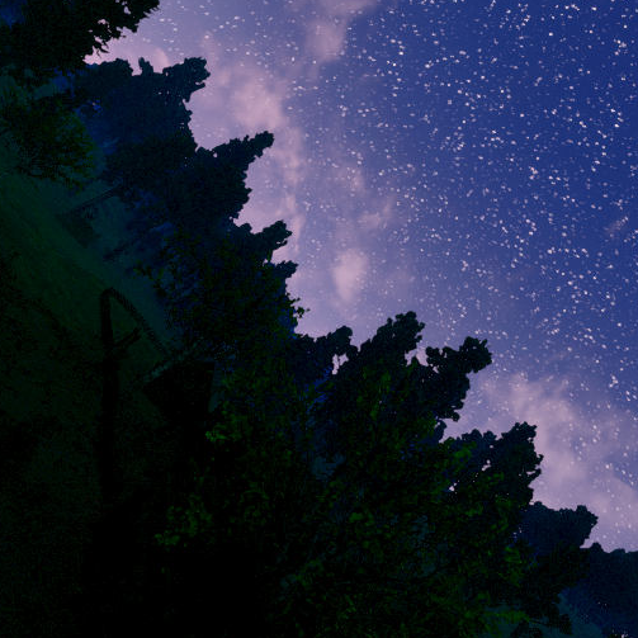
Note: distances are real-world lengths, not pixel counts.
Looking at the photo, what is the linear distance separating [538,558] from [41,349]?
3332 inches

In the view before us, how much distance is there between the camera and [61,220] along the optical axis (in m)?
75.9

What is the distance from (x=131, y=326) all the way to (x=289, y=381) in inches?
2228

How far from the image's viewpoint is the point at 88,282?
54.9 meters

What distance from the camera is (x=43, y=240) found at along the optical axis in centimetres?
5377

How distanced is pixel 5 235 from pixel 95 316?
43.1 ft

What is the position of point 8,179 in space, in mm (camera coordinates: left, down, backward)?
(42398, -18670, -59330)

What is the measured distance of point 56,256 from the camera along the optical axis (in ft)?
172

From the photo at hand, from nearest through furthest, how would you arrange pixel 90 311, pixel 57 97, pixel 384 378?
pixel 384 378 < pixel 90 311 < pixel 57 97

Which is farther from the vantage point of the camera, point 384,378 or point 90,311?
point 90,311

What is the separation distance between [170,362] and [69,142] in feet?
74.1

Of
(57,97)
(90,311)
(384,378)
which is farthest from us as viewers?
(57,97)

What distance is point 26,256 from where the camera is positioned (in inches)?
1507

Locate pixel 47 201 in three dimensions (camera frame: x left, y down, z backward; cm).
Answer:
(5022, -2134, -7983)

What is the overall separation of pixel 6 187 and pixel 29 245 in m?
16.8

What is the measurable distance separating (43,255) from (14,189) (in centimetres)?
1859

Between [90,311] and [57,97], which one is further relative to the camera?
[57,97]

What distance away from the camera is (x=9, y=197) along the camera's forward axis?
52.3 metres

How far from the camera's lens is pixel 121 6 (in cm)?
6534

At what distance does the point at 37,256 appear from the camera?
42.1 meters

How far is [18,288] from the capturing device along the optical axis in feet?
103

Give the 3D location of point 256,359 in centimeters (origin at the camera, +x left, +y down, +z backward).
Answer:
(168, 118, -1119)
